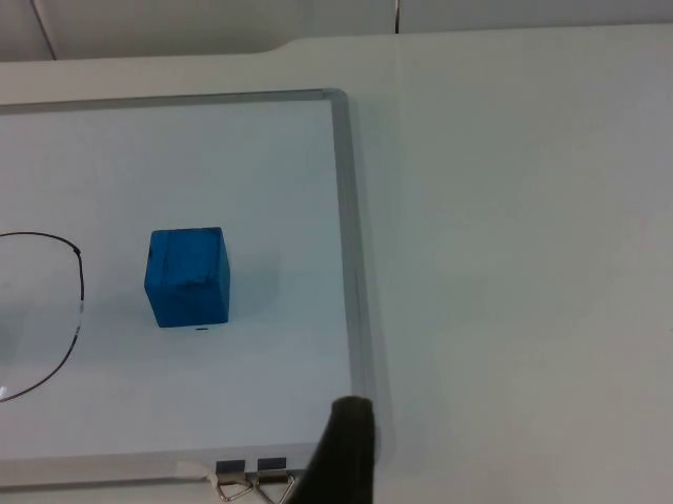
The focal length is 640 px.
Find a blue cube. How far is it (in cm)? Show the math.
Position in the image: (187, 276)
Edges: (184, 229), (189, 326)
Span in the image = √((189 − 184)² + (326 − 229)²) = 97 px
Actual span ≈ 6.7 cm
Distance from the camera = focal length × actual span / span in the image = 640 × 6.7 / 97 = 44.2 cm
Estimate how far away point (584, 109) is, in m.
0.611
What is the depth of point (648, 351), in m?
0.436
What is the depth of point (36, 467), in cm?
39.3
